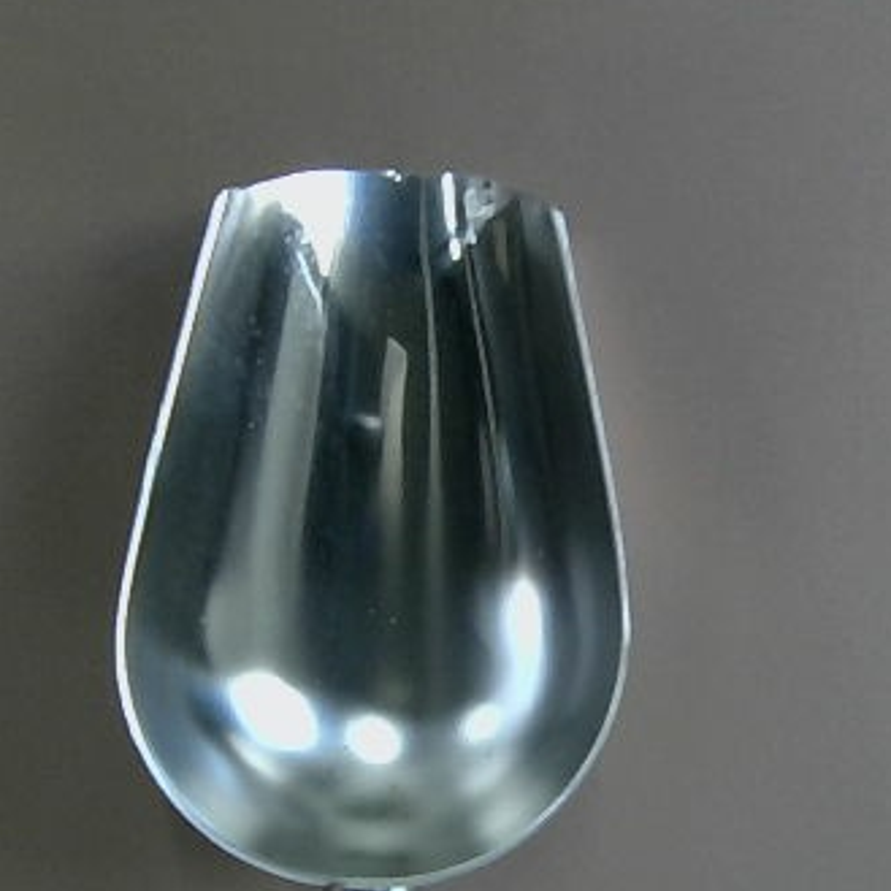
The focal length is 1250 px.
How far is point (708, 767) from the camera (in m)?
0.283
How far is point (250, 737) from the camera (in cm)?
25.0
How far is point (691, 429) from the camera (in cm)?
27.5
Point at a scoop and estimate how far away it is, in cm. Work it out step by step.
Pixel: (372, 624)
Opposite edges: (128, 716), (610, 716)
Size in pixels = 610 - 128 = 482 px
Real size ~ 9.3 cm
Depth = focal length * real size / size in pixels = 1250 * 9.3 / 482 = 24.1 cm
